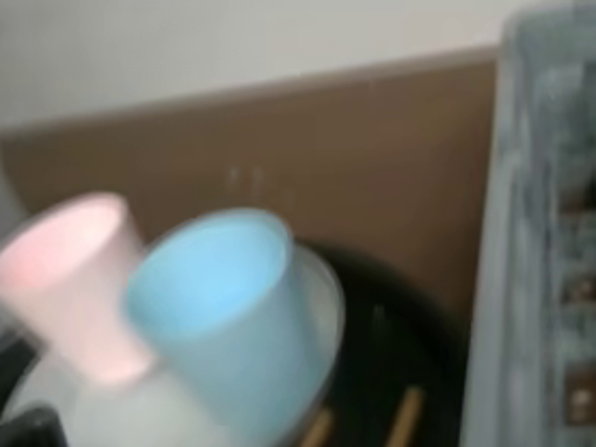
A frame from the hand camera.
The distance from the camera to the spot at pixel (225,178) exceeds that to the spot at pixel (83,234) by 17.6 centimetres.
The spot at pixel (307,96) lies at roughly 66.0 centimetres from the camera.
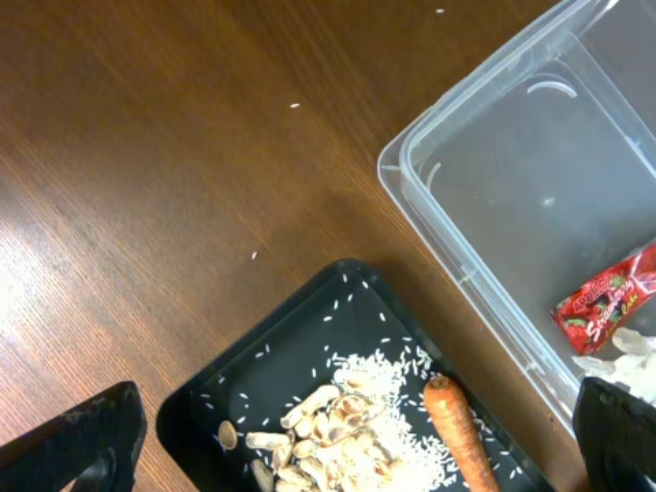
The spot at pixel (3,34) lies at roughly 35.7 centimetres from the camera.
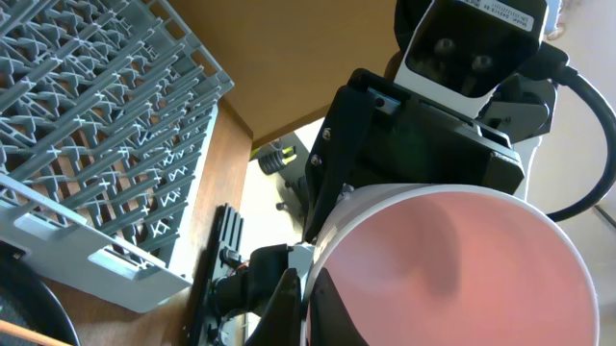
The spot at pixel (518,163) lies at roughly 15.4 centimetres from the camera.
